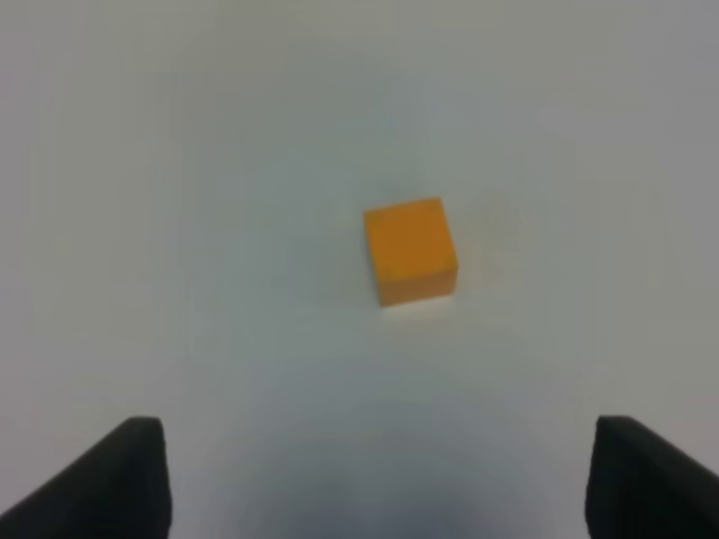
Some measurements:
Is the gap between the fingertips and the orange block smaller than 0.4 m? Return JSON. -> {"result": true}
